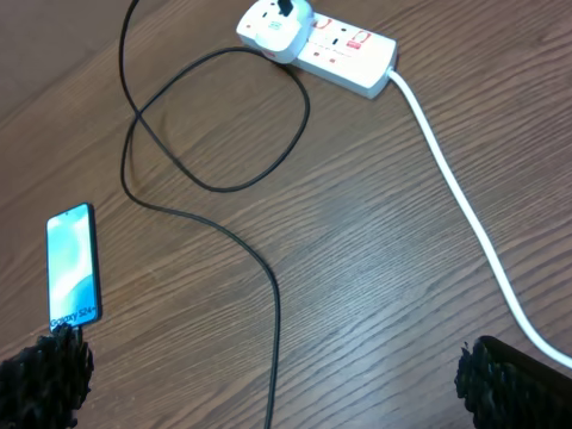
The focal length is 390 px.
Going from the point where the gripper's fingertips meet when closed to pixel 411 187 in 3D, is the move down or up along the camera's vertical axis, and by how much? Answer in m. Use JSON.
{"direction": "up", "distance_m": 0.061}

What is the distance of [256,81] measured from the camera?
1.592 ft

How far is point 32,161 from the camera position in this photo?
582 mm

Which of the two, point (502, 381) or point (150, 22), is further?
point (150, 22)

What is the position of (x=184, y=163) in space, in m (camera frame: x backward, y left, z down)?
(-0.487, 0.128, -0.064)

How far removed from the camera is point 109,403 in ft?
1.413

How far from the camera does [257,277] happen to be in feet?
1.359

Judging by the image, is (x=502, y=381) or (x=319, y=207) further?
(x=319, y=207)

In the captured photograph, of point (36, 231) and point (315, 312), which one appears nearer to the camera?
point (315, 312)

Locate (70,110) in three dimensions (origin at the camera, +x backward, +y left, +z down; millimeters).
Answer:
(-585, 329, -160)

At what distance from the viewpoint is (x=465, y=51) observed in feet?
1.340

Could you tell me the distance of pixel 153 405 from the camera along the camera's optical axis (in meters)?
0.413

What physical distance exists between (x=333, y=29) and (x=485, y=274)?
1.012ft

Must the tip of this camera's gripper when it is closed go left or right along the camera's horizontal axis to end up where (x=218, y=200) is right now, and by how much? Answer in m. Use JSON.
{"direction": "left", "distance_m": 0.078}

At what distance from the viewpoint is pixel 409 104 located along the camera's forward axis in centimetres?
41.3

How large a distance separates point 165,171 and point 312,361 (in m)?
0.293

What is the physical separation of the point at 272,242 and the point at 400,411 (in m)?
0.201

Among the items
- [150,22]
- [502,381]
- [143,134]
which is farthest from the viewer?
[150,22]

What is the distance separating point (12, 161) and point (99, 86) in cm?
18.4

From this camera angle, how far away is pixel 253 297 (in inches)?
16.11

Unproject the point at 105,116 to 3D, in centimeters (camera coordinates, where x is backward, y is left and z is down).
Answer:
(-55.7, 26.2, -14.3)

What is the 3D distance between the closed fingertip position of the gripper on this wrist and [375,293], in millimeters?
293

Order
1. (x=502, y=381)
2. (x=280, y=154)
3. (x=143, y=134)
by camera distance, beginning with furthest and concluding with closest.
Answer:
(x=143, y=134) → (x=280, y=154) → (x=502, y=381)

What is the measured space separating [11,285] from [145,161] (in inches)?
10.09

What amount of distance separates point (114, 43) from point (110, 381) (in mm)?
487

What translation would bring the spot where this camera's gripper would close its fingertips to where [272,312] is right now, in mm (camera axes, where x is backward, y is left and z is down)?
(-304, 13, 67)

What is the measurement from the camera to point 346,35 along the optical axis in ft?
1.414
